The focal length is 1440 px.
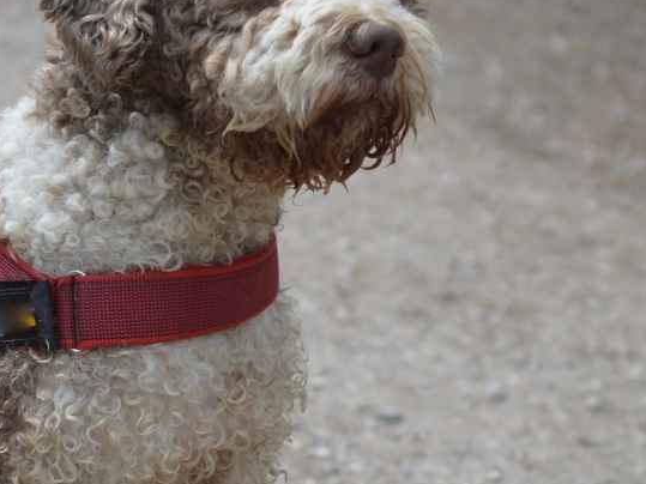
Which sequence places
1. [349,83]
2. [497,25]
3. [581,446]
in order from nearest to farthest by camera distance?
[349,83] < [581,446] < [497,25]

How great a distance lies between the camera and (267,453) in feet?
9.01

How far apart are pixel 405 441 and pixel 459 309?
0.99 metres

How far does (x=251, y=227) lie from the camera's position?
2.59 meters

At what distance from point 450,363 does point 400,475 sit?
0.77 m

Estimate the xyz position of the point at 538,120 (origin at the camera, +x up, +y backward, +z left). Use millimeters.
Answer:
(607, -7224, -1076)

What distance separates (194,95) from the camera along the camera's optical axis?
2.42 m

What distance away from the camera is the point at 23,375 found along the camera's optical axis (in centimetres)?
247

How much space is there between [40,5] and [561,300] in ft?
11.0

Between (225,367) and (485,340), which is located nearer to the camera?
(225,367)

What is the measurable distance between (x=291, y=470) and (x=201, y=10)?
2.20m

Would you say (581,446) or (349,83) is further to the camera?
(581,446)

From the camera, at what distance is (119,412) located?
2.45m

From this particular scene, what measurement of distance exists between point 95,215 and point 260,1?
1.52ft

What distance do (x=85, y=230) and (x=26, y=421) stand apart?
1.12 feet

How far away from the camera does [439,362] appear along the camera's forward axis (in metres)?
5.02

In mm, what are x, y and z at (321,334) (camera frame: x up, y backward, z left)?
(-329, -5101, 5)

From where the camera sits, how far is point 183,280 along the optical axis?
2.49m

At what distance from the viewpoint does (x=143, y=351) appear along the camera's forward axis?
248 centimetres

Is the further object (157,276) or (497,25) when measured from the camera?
(497,25)

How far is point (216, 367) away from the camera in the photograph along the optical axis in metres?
2.54

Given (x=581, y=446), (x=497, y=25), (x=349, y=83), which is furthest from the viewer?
(x=497, y=25)

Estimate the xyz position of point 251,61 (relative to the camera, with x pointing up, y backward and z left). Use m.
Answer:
(0.29, -2.30, 0.12)
